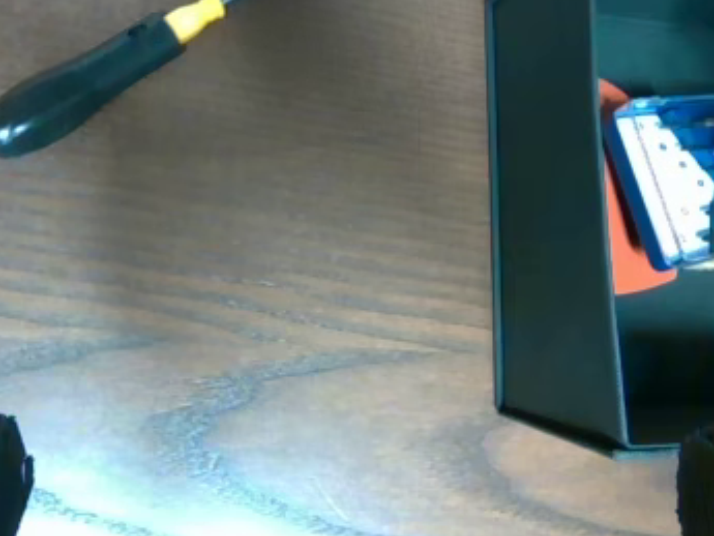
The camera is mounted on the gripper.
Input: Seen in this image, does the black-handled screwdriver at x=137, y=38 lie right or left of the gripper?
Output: left
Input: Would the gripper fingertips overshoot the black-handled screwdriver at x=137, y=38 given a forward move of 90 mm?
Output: no
